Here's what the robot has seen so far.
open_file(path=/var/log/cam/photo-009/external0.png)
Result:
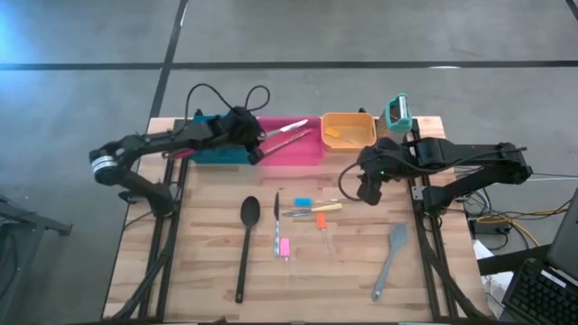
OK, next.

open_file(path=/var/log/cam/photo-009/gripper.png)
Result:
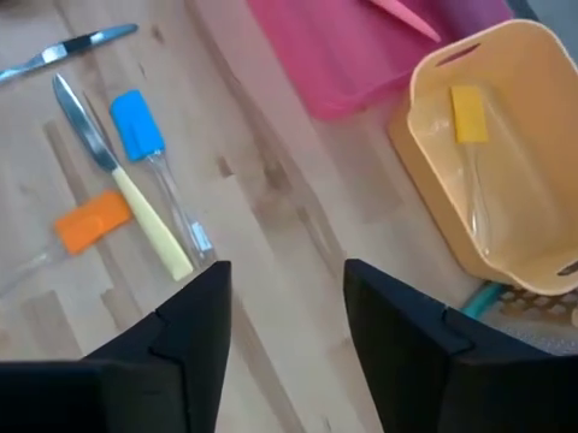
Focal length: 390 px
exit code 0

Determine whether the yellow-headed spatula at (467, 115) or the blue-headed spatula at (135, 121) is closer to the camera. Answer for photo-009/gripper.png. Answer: The blue-headed spatula, I think.
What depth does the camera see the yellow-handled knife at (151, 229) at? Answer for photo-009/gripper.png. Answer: 31.7 cm or so.
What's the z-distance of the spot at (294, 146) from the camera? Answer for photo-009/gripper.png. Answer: Approximately 36.1 cm.
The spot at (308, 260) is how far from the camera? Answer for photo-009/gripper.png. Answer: Depth: 34.4 cm.
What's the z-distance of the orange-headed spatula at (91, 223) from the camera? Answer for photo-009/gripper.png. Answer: The depth is 31.0 cm.
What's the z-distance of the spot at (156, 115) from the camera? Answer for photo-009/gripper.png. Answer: It's 34.3 cm away.
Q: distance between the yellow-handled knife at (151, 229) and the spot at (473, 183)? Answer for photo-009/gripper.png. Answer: Just about 29.9 cm.
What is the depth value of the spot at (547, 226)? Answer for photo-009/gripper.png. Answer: It's roughly 38.4 cm from the lens.
